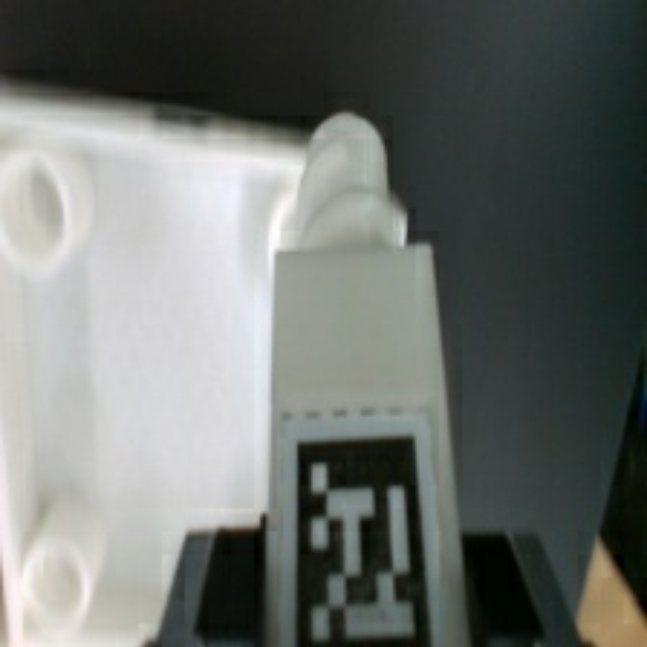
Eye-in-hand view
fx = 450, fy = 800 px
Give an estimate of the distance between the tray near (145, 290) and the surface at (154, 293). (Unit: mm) About 4 millimeters apart.
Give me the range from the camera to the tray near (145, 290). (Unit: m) Roughly 0.230 meters.
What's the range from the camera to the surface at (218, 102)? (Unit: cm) I'd say 21.6 centimeters.
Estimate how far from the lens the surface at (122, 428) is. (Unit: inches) I'd say 9.6 inches.
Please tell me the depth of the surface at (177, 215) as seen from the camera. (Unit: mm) Its depth is about 224 millimeters.
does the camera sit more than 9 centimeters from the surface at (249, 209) Yes.
